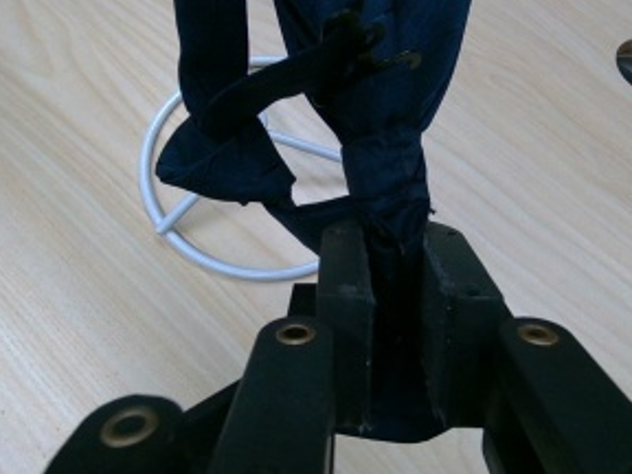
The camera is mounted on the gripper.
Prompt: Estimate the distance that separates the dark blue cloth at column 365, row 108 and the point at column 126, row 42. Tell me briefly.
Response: About 0.257m, straight-line.

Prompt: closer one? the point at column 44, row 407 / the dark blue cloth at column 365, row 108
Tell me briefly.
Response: The dark blue cloth at column 365, row 108 is in front.

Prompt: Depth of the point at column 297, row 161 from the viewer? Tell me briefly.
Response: Somewhere near 0.268m.

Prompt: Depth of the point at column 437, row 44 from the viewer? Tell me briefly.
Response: Approximately 0.090m.

